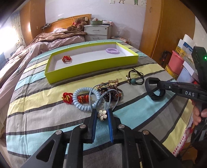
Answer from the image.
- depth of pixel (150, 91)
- The depth is 147 mm.
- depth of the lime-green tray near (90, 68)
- The depth is 192 mm.
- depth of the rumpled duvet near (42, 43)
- The depth is 486 mm.
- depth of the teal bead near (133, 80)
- The depth is 176 mm.
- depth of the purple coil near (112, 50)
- The depth is 309 mm.
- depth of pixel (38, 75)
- The depth is 195 mm.
